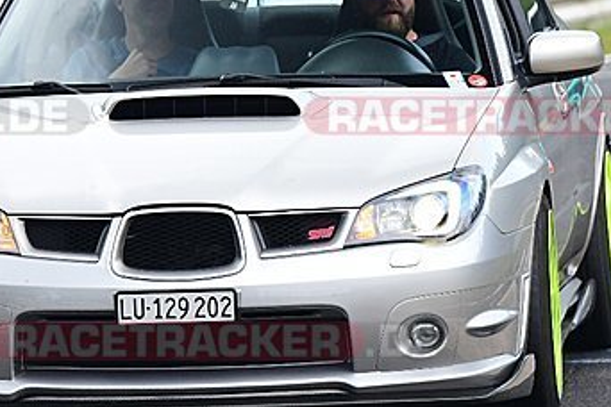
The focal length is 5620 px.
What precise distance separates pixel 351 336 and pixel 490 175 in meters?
0.76

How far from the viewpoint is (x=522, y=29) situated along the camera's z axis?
1773 cm

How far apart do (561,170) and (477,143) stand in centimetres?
154

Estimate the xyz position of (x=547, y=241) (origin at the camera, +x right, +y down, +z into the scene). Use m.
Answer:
(0.69, 0.11, 16.03)

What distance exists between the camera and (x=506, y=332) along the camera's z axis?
15.2m

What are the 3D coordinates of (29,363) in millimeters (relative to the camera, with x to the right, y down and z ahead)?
(-749, 434, 15243)

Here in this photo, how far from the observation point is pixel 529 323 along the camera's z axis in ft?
50.5

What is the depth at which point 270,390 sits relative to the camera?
15.0 metres

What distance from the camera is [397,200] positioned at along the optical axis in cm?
1511

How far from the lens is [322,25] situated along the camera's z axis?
17.9 meters

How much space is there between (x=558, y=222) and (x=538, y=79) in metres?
0.66

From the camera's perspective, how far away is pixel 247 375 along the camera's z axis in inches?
592

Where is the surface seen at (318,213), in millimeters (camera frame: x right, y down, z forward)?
(36, 26, 15011)

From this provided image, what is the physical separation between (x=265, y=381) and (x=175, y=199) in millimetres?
543

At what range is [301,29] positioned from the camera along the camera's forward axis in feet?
58.9

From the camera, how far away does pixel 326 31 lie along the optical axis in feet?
58.5

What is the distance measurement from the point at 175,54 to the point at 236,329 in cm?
247

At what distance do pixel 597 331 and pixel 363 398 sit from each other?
3846mm
